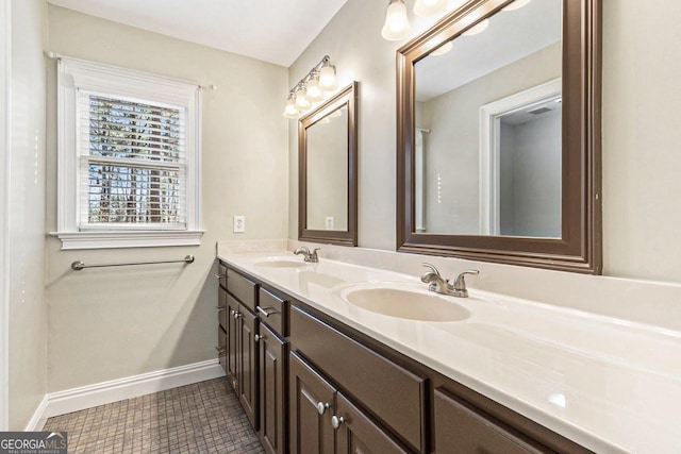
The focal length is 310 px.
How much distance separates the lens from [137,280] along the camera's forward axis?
6.77 feet

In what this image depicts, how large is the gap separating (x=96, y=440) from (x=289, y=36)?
2.63 metres

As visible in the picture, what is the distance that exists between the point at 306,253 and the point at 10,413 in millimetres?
1449

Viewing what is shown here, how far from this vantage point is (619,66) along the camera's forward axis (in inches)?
29.9

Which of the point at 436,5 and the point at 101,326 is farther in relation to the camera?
the point at 101,326

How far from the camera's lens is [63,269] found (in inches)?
73.1

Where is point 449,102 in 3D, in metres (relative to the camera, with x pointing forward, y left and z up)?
(1.25, -0.44, 0.50)

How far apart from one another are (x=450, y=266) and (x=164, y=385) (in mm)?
2064

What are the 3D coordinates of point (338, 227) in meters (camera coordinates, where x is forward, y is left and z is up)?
(1.88, 0.01, 0.00)

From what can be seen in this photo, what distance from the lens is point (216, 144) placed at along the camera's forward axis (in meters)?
2.28

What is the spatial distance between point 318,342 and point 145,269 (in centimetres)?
167

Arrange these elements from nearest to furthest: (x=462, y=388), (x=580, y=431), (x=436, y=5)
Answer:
(x=580, y=431) → (x=462, y=388) → (x=436, y=5)

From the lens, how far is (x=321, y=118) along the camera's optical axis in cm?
206

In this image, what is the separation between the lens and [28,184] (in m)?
1.46

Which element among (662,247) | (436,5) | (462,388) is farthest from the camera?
(436,5)

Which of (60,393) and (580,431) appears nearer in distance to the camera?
(580,431)

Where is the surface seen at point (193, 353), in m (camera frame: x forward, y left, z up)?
(2.22, 1.04, -0.90)

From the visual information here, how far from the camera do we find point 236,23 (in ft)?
6.61

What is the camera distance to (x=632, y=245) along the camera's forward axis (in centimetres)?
74

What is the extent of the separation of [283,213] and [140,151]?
105cm

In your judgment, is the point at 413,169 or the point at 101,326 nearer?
the point at 413,169

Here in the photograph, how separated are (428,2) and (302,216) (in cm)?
150

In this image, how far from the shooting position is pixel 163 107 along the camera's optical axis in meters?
2.13
